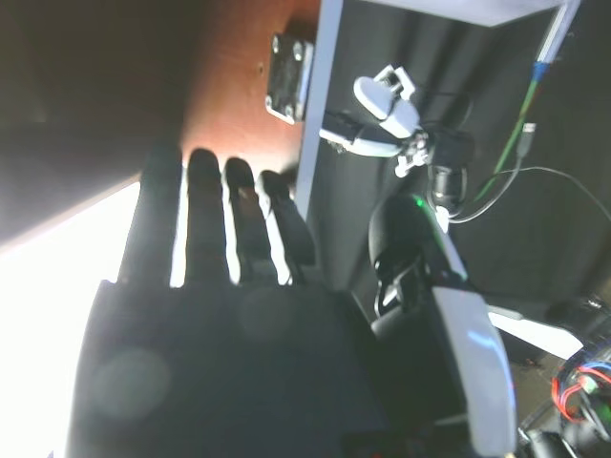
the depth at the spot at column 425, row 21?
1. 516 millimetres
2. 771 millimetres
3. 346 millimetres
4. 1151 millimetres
2.
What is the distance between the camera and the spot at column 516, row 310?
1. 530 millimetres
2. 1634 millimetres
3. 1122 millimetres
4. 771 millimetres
1.
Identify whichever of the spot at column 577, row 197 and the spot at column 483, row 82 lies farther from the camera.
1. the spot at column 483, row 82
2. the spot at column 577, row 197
2.
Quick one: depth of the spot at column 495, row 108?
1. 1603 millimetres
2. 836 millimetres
2.
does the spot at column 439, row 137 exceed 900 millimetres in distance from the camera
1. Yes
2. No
2.
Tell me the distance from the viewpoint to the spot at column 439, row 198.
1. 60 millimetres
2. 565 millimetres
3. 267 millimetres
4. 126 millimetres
2.
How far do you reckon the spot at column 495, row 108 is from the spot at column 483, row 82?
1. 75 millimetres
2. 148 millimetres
1.
